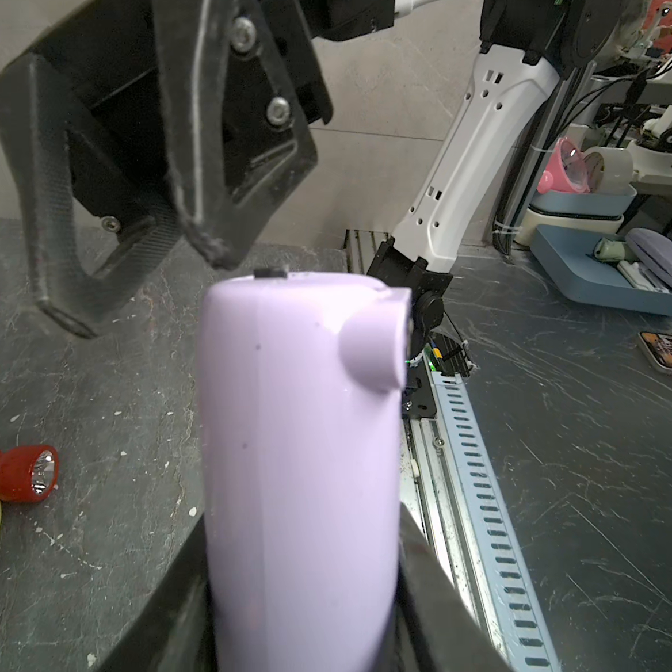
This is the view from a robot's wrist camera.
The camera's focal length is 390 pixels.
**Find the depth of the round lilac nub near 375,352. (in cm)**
5.8 centimeters from the camera.

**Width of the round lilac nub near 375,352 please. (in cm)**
That'd be about 1.0 centimeters.

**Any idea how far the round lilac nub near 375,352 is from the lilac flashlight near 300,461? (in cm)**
That's roughly 2.0 centimeters.

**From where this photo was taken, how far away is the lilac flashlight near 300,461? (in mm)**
About 61 millimeters from the camera.

